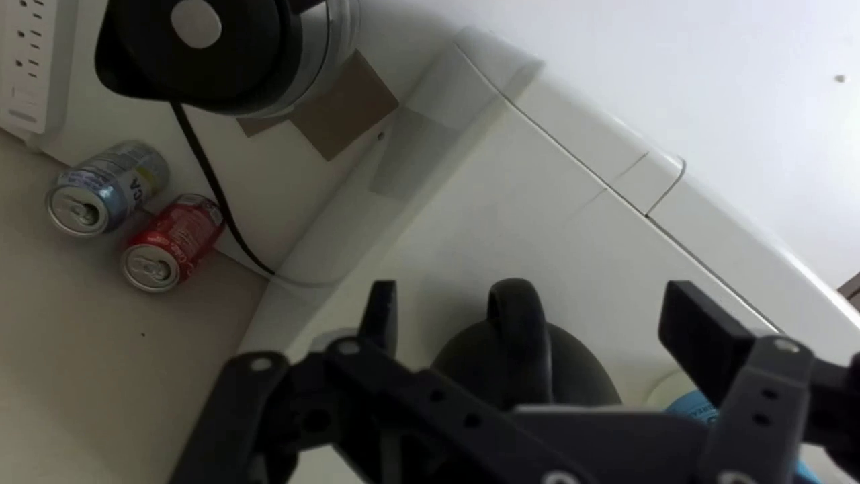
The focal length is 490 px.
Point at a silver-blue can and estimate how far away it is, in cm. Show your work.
Location: (111, 185)
Edges: (51, 220), (165, 160)
Span in the image = √((165 - 51)² + (220 - 160)²) = 129 px
Physical span ≈ 12.5 cm
Depth = focal length × physical span / span in the image = 490 × 12.5 / 129 = 47.5 cm
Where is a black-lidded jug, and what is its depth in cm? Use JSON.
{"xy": [232, 56], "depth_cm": 29.9}
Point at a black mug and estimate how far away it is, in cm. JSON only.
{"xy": [527, 364], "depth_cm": 20.8}
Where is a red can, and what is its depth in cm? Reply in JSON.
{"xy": [178, 238], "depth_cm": 49.3}
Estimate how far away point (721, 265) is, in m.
0.28
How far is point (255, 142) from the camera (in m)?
0.55
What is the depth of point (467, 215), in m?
0.26
